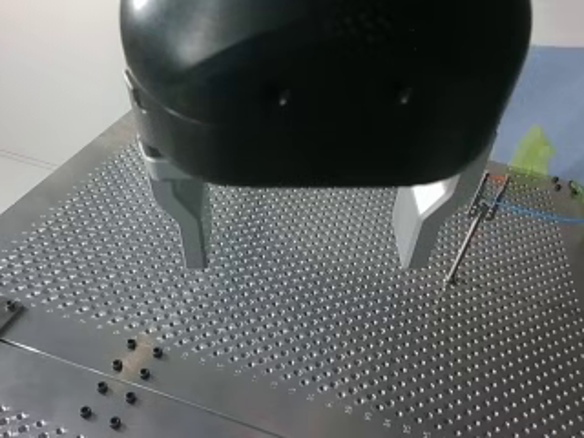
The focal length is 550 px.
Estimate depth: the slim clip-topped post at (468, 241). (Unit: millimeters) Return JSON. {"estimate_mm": 714}
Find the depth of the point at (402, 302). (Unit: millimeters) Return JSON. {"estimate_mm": 715}
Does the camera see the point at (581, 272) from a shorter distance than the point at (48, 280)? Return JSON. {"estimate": false}
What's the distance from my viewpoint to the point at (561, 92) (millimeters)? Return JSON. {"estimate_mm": 1333}
